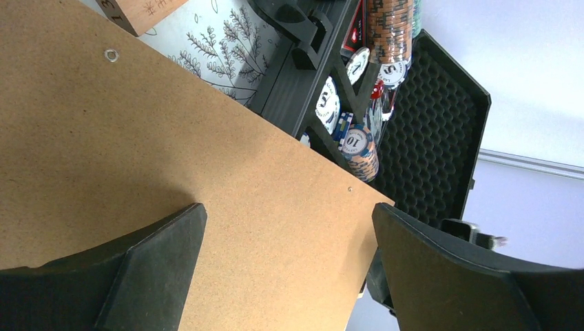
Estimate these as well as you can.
side shift to align with the brown backing board seen at [130, 143]	left 2.5 inches
forward reach from the gripper tips to the wooden block seen at [136, 14]	2.0 inches
the brown backing board seen at [130, 143] depth	4.7 inches
the wooden block seen at [136, 14] left-right relation to gripper	left
